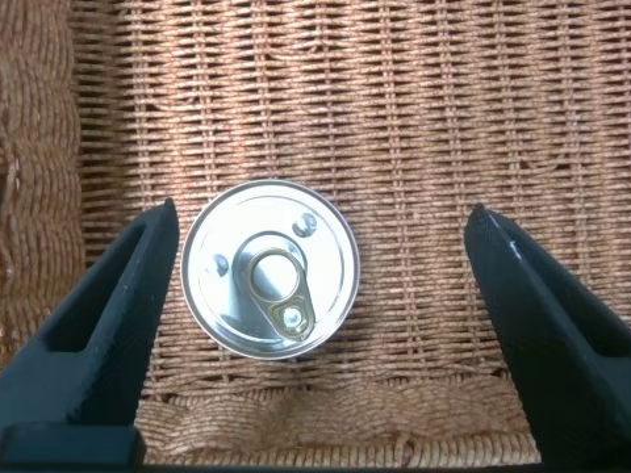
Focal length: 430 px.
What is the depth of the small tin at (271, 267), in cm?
15.2
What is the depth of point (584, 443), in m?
0.078
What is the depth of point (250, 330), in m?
0.152
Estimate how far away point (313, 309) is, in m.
0.152
